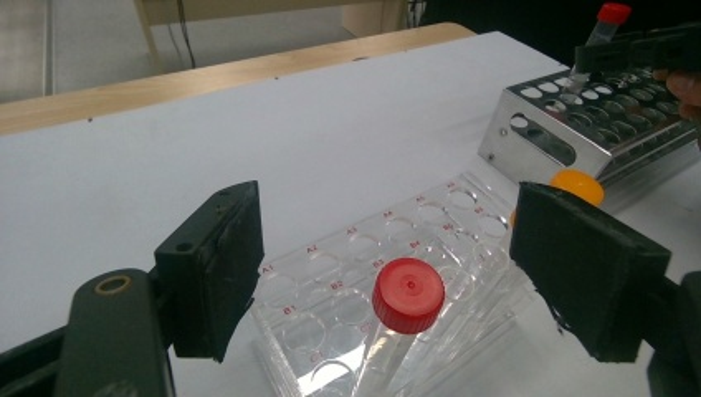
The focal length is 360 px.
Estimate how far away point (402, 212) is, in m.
0.204
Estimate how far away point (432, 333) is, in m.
0.157
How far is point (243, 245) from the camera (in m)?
0.085
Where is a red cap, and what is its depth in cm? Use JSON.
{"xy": [410, 290], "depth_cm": 10.4}
